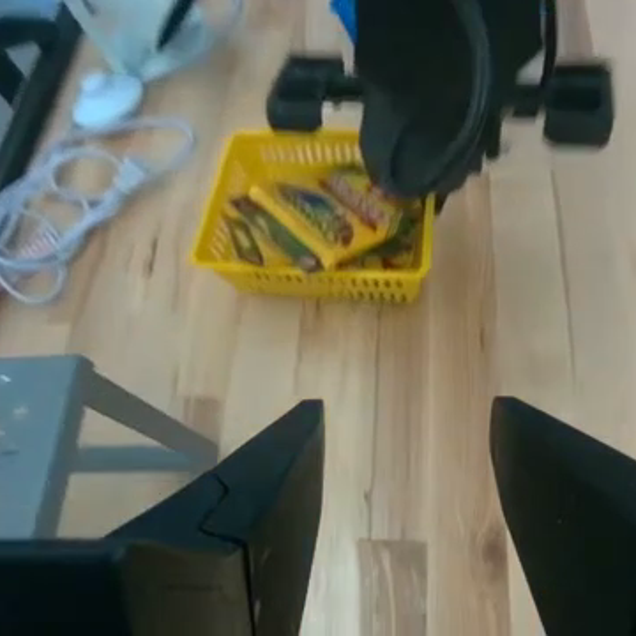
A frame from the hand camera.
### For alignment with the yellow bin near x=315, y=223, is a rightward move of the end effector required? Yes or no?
No

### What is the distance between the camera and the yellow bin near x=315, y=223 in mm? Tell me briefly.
About 364 millimetres.

